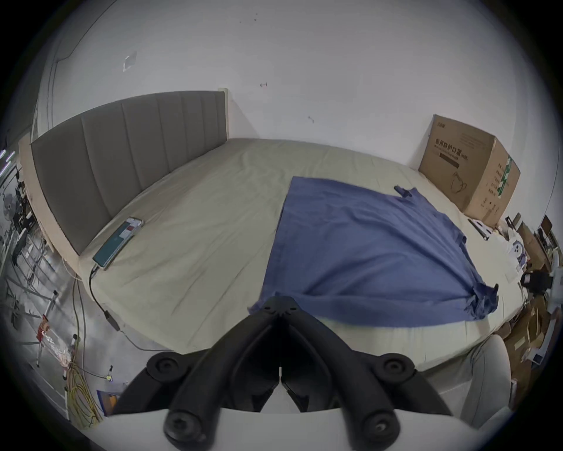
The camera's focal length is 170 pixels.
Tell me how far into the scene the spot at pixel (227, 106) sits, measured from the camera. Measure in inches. 37.1 in
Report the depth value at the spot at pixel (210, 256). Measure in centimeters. 28.7 cm
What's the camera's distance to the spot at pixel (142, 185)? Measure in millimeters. 454 mm
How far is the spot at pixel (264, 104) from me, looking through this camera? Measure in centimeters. 92.5 cm
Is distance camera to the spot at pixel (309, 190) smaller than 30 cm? nope
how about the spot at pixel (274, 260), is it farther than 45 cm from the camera nope
